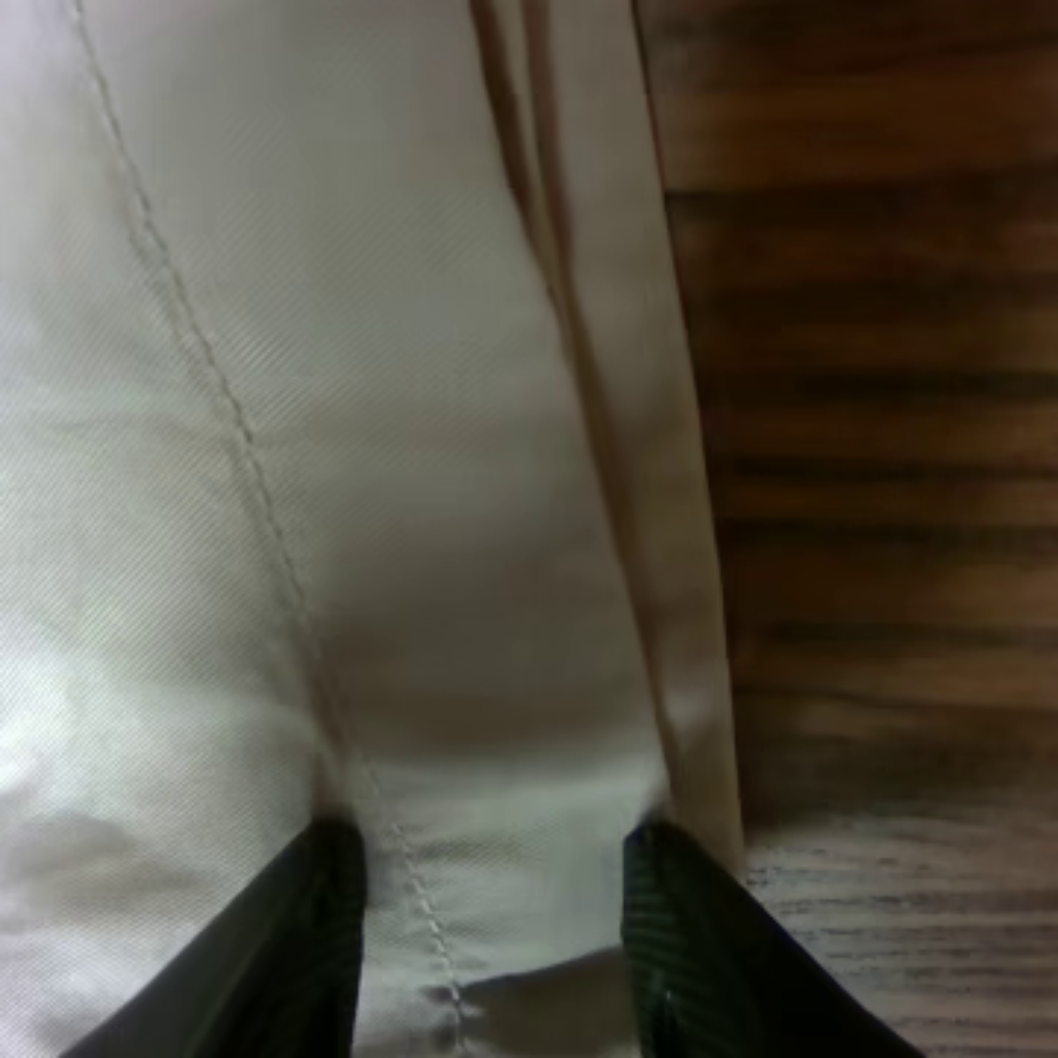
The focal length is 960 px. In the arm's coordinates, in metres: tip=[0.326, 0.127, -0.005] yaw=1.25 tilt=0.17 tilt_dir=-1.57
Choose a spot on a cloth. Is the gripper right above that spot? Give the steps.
Cloth: pixel (136, 498)
Where the gripper would land: (493, 855)
Offset right in the image ≈ -0.032 m
Offset up in the image ≈ 0.038 m
Image right, in the arm's axes = (cos(yaw), sin(yaw)) = (cos(1.25), sin(1.25)) = (0.315, 0.949)
Image up, in the arm's axes = (-sin(yaw), cos(yaw)) = (-0.949, 0.315)
Move = offset right × image right + offset up × image up = -0.032 × (0.315, 0.949) + 0.038 × (-0.949, 0.315) = (-0.046, -0.018) m
New position = tip + move = (0.326, 0.127) + (-0.046, -0.018) = (0.280, 0.109) m
Distance to move = √((-0.046)² + (-0.018)²) = 0.049 m
Lined up (within 0.02 m)? 0.049 ≥ 0.02, so no
